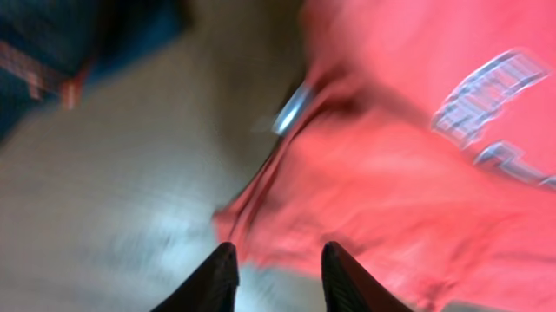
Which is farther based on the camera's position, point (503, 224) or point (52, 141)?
point (503, 224)

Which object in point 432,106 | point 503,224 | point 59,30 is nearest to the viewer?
point 59,30

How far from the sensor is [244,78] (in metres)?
0.21

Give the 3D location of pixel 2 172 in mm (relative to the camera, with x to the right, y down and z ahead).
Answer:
(-184, 11, 185)

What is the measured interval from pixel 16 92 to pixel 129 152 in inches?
3.03

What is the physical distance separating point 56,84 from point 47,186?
0.228 feet

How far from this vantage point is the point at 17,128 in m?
0.18

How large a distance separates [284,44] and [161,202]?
0.492 ft

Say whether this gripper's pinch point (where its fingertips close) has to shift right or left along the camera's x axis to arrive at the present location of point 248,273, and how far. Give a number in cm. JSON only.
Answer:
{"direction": "left", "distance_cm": 2.4}

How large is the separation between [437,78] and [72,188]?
0.28 meters

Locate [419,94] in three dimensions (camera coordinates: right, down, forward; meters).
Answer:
(0.108, -0.048, 0.219)

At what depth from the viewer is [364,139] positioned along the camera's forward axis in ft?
0.73

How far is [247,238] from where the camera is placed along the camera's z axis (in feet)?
0.72

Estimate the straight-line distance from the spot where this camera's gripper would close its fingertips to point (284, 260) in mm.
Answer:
143

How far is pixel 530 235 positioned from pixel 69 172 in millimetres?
395

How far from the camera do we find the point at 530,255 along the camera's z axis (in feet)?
0.88

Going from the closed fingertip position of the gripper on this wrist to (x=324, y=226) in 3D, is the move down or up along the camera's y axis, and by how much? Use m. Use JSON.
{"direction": "down", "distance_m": 0.023}

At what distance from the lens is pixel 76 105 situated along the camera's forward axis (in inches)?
7.47

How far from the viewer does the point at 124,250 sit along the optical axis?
0.20 m

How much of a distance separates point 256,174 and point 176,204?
0.06 m

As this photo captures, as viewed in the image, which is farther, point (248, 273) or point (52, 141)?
point (248, 273)

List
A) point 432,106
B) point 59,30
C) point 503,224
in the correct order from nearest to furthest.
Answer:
1. point 59,30
2. point 432,106
3. point 503,224

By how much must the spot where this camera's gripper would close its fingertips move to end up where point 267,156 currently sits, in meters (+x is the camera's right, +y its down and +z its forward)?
(-0.009, -0.034, 0.124)

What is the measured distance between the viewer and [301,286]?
234 mm

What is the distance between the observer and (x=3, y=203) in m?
0.19

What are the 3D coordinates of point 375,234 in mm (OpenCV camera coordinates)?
(80, 66, 237)
